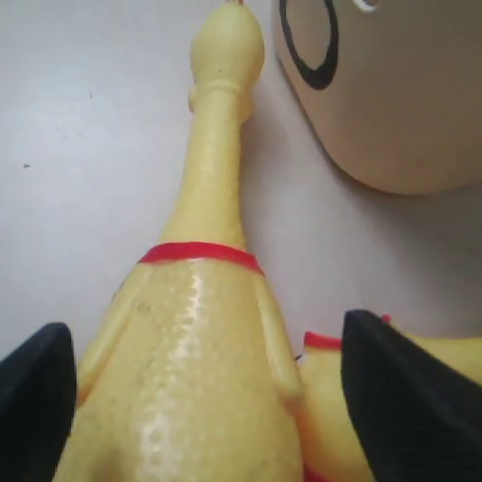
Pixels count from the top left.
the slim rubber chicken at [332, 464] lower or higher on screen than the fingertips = lower
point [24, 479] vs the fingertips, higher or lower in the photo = lower
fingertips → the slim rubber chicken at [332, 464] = 7.4 centimeters
